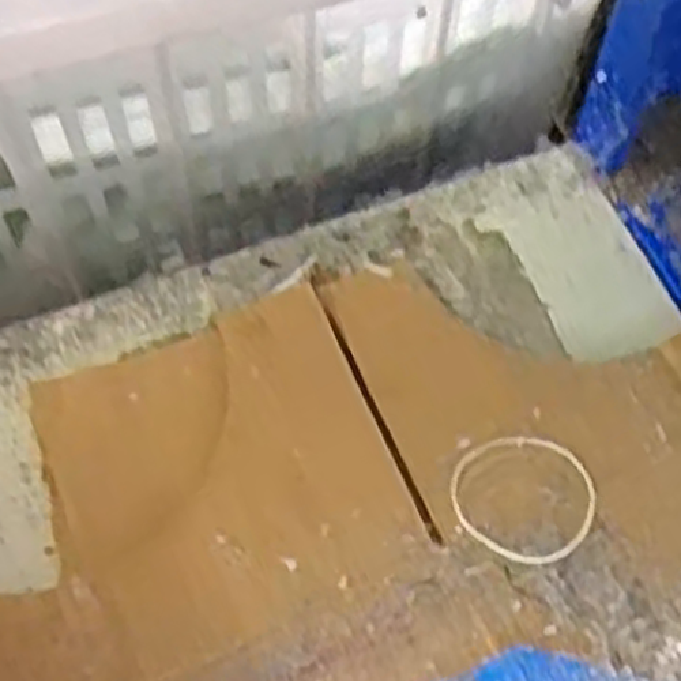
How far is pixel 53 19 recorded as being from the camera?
39.2cm

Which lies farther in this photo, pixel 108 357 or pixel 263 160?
pixel 263 160

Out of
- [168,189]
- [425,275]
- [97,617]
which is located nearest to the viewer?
[97,617]

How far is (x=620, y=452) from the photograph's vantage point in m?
0.431

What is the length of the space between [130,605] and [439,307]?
0.180 m

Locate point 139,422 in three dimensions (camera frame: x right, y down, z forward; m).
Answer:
(-0.080, 0.033, 0.437)

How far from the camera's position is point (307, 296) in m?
0.454

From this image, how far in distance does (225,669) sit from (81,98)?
0.809 ft

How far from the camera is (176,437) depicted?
429mm

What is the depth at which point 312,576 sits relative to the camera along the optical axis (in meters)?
0.403

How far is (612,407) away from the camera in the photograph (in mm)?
442

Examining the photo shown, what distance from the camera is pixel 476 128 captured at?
1.959ft

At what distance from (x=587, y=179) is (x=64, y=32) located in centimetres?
24.5

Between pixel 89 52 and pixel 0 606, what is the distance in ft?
0.657

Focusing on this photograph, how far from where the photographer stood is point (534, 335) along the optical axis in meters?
0.472

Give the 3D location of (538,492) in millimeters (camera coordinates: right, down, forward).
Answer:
(79, 60, 422)

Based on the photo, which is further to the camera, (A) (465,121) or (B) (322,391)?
(A) (465,121)

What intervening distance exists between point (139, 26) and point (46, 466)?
0.558 ft

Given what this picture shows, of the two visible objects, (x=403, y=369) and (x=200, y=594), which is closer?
(x=200, y=594)

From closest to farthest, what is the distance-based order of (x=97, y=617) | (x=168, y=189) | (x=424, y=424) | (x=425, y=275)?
(x=97, y=617) → (x=424, y=424) → (x=425, y=275) → (x=168, y=189)

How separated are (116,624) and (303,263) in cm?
17.9

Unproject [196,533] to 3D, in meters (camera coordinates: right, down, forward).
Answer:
(-0.054, 0.073, 0.410)

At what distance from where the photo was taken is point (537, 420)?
44.0 centimetres
